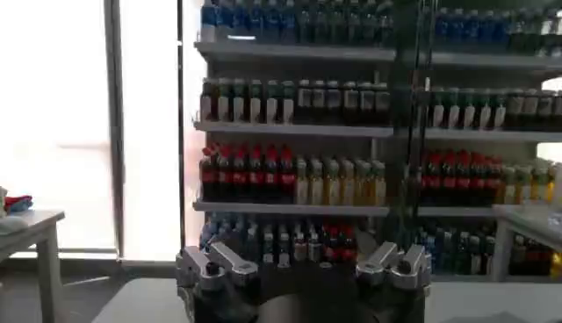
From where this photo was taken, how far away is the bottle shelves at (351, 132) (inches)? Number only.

50.4

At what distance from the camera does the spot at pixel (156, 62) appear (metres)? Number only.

1.854

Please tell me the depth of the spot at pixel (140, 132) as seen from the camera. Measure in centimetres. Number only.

191.2

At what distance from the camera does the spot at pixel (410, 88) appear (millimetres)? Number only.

1169

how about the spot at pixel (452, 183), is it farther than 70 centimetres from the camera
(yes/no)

yes

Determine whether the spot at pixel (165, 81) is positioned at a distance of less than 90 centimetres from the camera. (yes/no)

no

